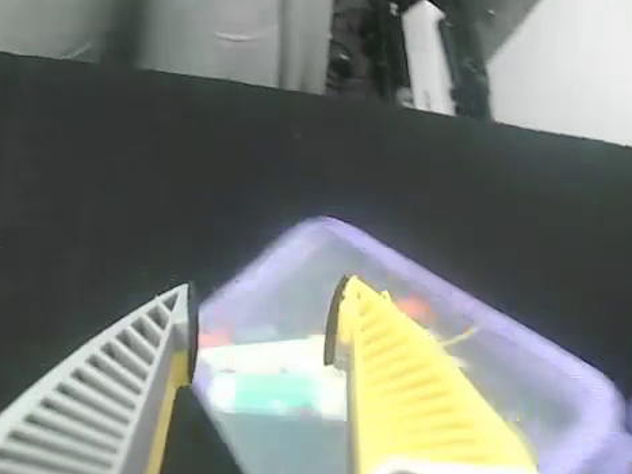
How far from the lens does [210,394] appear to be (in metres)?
0.359

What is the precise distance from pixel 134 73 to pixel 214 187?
0.111m

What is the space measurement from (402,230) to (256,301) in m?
0.126

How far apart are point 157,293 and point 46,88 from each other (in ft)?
0.569

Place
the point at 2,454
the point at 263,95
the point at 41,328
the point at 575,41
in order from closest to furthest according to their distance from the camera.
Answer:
the point at 2,454 < the point at 41,328 < the point at 263,95 < the point at 575,41

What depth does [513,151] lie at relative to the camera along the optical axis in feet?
1.687

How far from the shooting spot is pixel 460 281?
0.449 m

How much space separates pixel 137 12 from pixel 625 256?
0.446m

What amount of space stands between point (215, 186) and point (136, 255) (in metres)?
0.075

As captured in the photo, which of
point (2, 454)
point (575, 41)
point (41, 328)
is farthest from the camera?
point (575, 41)

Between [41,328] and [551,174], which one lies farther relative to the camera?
[551,174]

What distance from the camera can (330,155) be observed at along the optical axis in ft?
1.521

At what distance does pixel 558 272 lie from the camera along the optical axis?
1.555ft

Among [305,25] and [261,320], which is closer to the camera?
[261,320]

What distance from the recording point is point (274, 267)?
40.4 cm

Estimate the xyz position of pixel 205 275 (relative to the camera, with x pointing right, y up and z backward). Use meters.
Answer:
(-0.072, -0.025, -0.397)

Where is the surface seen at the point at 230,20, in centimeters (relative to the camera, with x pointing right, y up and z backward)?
(-7.5, 19.1, -53.2)

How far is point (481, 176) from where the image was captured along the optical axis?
19.43 inches

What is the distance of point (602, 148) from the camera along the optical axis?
541 mm

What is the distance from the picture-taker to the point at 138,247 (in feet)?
1.289

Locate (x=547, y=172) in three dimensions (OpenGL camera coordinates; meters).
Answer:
(0.186, 0.052, -0.513)

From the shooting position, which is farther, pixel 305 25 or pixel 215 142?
pixel 305 25

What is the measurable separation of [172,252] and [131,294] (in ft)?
0.124
